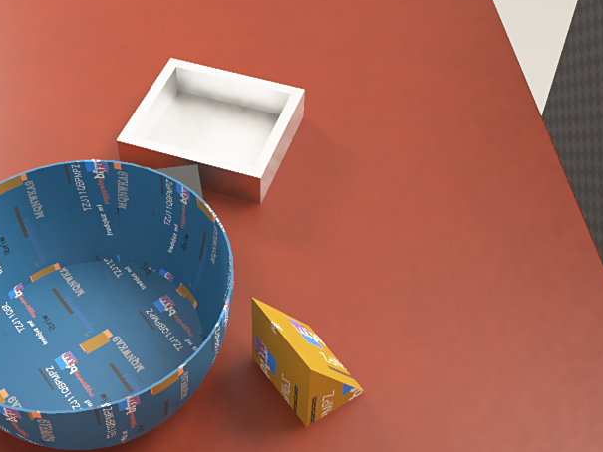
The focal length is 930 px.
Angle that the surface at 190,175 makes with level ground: 0 degrees
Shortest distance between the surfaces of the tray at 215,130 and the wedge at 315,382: 0.102 m
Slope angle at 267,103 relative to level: 90 degrees
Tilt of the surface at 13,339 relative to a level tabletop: 0 degrees
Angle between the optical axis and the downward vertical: 41 degrees
